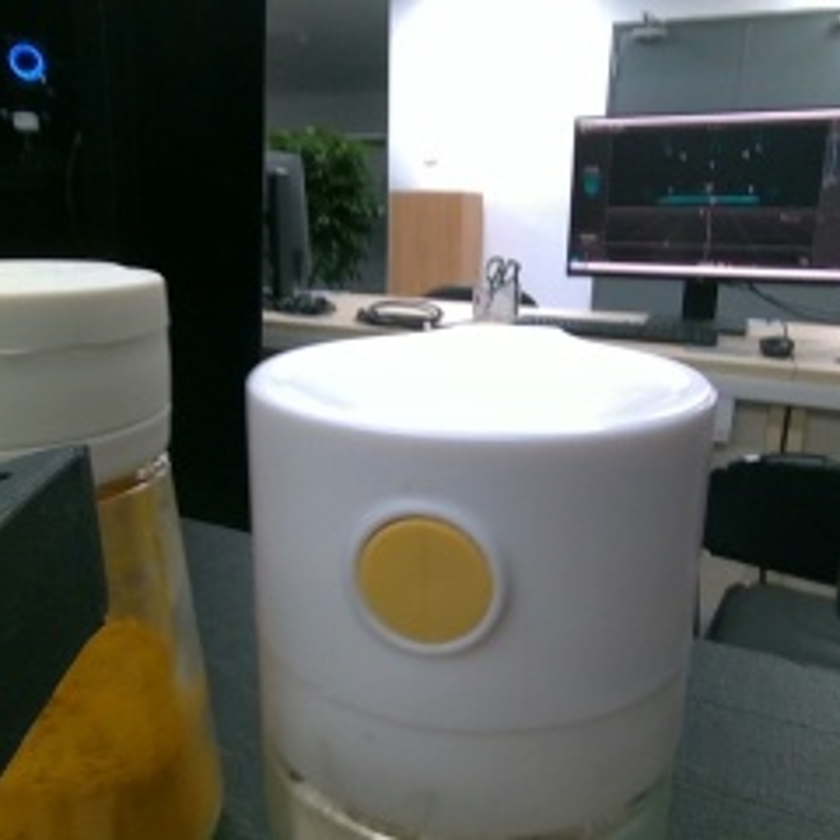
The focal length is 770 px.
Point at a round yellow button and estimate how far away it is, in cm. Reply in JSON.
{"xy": [477, 575], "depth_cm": 8.8}
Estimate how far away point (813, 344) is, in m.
1.521
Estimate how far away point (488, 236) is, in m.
3.713
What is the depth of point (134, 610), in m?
0.163
